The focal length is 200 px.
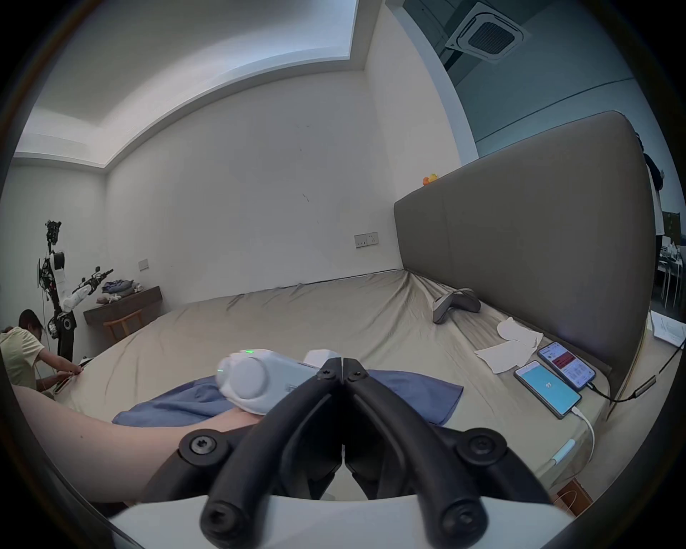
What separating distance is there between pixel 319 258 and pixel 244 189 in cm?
81.0

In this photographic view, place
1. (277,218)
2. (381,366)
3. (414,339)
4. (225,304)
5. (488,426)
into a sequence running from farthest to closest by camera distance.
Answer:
(277,218) → (225,304) → (414,339) → (381,366) → (488,426)

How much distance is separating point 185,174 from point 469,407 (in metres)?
2.21

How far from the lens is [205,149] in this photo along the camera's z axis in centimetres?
126.4

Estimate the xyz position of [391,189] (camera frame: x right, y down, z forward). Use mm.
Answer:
(368, -649, 1440)

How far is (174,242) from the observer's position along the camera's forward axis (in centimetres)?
138.1

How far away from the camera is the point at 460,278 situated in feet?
2.41

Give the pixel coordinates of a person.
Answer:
[18, 353]

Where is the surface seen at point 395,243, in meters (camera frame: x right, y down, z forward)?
(0.405, -0.240, 1.514)

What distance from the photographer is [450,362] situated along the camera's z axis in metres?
0.39

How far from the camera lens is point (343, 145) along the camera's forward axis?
1.36 metres

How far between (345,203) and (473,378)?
1.36 m

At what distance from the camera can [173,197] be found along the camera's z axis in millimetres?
1306

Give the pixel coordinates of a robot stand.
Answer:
(56, 278)

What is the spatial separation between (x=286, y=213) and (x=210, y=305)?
35.65 inches

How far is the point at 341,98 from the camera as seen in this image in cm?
127.2

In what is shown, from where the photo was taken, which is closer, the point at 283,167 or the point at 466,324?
the point at 466,324

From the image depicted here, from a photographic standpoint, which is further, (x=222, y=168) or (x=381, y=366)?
(x=222, y=168)

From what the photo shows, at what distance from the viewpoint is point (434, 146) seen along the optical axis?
2.556 feet
